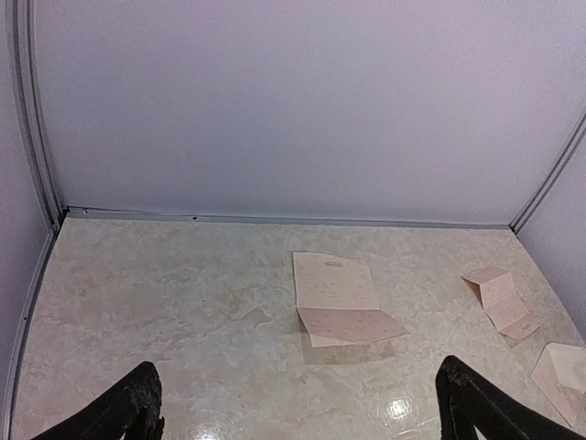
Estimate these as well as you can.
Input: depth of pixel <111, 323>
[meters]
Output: Looks like 0.375 meters.
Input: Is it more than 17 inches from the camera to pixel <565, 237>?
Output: Yes.
